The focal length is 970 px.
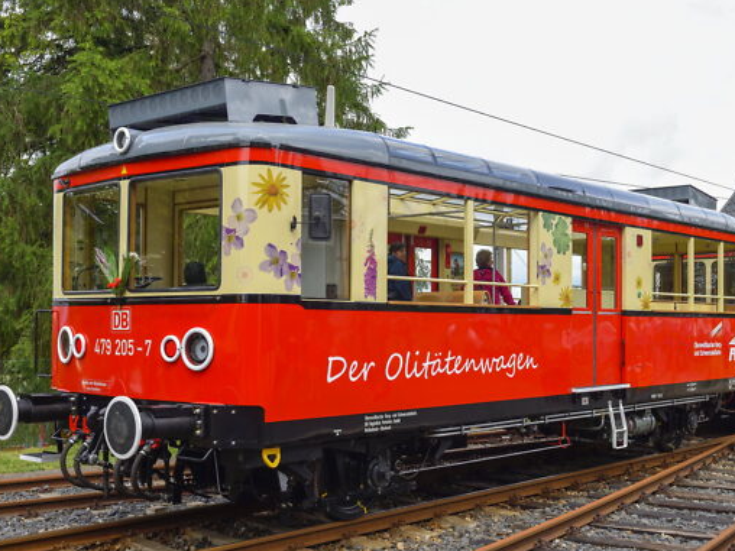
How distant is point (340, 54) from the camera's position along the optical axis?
56.9 feet

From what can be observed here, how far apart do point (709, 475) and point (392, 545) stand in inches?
192

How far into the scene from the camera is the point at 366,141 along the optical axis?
292 inches

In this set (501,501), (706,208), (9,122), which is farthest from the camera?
(9,122)

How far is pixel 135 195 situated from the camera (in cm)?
756

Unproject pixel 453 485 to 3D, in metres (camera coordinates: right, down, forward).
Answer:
(0.87, 2.11, 9.78)

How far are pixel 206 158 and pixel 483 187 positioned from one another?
2.63 metres

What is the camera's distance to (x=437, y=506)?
835cm

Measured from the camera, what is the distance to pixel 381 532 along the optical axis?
25.5ft

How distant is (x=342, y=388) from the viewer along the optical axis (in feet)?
23.5

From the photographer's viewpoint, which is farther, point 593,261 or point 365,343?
point 593,261

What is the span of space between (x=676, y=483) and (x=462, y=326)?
11.6 feet

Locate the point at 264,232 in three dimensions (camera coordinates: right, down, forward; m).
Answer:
(-0.71, -0.30, 6.73)

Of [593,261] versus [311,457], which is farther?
[593,261]

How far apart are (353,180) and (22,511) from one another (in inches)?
161

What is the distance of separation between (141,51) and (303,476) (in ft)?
33.6

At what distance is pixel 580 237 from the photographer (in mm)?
9781

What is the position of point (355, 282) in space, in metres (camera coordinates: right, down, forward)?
(-0.09, 0.05, 7.29)

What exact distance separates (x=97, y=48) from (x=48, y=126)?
147 cm

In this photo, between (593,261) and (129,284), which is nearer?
(129,284)

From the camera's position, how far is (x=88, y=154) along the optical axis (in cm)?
799

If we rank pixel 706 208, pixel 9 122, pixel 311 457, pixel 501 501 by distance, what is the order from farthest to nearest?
pixel 9 122 > pixel 706 208 > pixel 501 501 > pixel 311 457

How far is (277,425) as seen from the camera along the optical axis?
6729 millimetres
